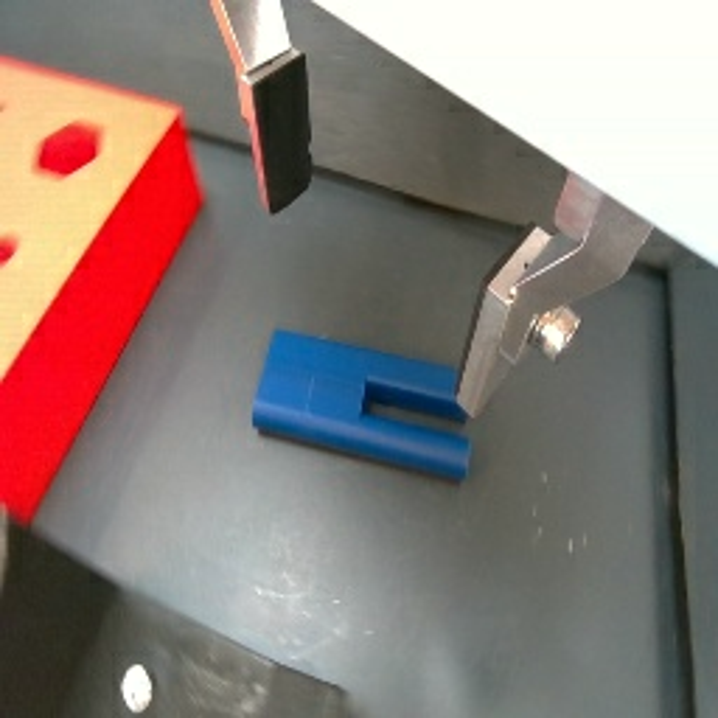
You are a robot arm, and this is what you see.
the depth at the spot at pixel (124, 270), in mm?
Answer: About 225 millimeters.
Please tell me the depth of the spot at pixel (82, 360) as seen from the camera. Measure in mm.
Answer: About 210 millimeters.
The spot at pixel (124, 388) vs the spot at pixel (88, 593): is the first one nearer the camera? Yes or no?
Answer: No.
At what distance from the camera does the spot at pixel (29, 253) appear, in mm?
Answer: About 198 millimeters.
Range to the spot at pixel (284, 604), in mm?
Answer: About 182 millimeters.
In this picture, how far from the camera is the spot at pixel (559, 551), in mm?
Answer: About 188 millimeters.
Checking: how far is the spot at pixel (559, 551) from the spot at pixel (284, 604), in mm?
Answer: About 119 millimeters.
